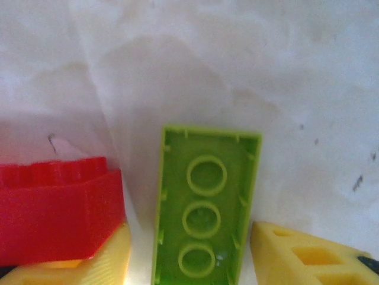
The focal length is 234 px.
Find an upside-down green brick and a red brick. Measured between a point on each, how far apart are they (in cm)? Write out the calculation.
Upside-down green brick: at (204, 214), depth ≈ 8.8 cm
Red brick: at (56, 205), depth ≈ 5.7 cm
Offset across the image ≈ 4.0 cm
Depth offset = 8.8 - 5.7 = 3.1 cm
Distance = √(offset across the image² + depth offset²) = √(4.0² + 3.1²) = 5.1 cm
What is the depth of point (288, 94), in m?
0.08
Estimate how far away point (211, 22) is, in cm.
7.8
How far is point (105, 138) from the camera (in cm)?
8.6
